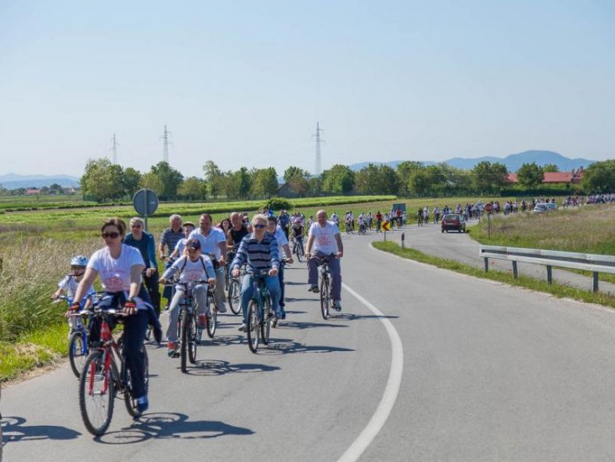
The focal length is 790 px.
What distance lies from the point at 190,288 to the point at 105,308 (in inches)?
134

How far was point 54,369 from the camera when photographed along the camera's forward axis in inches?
394

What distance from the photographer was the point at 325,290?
14.5m

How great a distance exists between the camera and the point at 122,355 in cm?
723

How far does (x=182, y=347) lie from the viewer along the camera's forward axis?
9.50 m

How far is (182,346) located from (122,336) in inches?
92.3

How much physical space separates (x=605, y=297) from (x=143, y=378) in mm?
11702

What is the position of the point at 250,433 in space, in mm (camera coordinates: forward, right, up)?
(6532, -473, -1679)

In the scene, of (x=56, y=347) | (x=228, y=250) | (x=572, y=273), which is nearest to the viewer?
(x=56, y=347)

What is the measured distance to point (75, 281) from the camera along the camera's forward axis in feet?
33.0

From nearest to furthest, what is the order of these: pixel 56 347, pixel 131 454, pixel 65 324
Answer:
pixel 131 454
pixel 56 347
pixel 65 324

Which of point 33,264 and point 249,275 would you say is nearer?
point 249,275

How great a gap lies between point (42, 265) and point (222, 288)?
420 centimetres

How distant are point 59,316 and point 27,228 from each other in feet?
157

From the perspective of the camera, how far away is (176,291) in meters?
10.3

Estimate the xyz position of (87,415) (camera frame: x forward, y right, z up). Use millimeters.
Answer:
(6549, -1829, -1532)

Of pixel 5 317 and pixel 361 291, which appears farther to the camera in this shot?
pixel 361 291

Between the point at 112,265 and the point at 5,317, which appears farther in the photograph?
the point at 5,317

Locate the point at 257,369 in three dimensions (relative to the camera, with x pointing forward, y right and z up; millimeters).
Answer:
(9511, -608, -1665)

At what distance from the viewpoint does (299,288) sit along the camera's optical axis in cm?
2076

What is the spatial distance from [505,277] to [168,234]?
1088cm

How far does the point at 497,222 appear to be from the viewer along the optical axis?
68876mm

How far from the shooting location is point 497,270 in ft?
91.3
